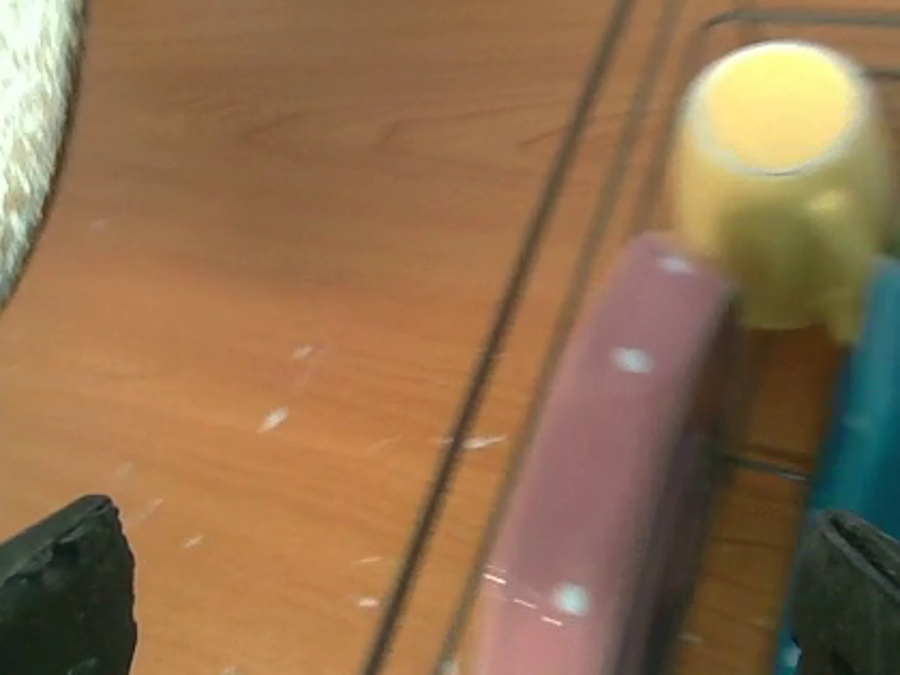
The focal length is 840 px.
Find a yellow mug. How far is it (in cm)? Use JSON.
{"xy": [781, 151], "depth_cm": 27.1}
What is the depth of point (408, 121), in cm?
50.7
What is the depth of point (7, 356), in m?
0.53
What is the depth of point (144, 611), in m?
0.41
